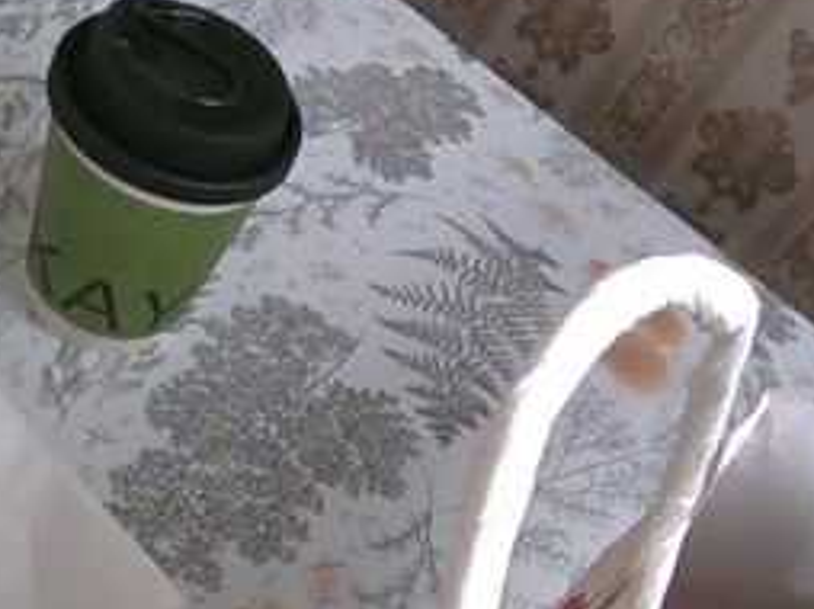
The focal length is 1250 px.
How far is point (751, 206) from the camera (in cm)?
77.4
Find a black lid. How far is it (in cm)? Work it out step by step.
Pixel: (168, 94)
Endpoints: (63, 45), (292, 160)
Size in the image = √((292 - 63)² + (160 - 45)²) = 256 px
Real size ≈ 8.6 cm
Depth = focal length · real size / size in the image = 1250 · 8.6 / 256 = 42.0 cm
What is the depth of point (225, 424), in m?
0.489
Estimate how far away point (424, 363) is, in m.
0.557
